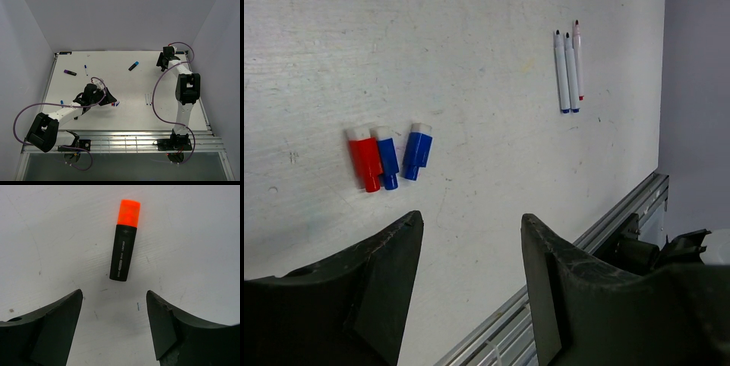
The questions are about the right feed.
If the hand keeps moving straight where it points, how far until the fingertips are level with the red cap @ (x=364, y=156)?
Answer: It's 2 in.
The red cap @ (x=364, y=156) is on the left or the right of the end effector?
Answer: Left.
